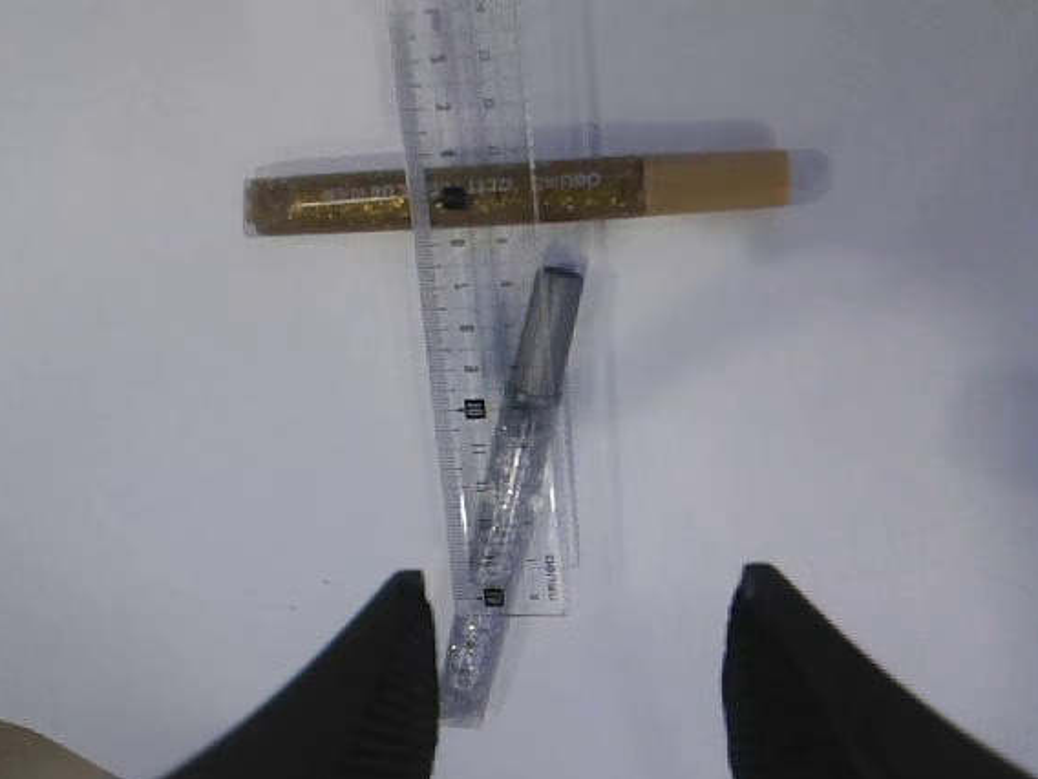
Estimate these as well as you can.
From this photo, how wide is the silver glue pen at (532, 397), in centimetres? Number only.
1.2
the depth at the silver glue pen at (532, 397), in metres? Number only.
0.219
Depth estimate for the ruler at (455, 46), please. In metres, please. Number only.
0.200
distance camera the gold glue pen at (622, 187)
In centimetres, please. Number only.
20.3
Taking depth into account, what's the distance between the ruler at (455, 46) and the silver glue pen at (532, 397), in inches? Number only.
3.2
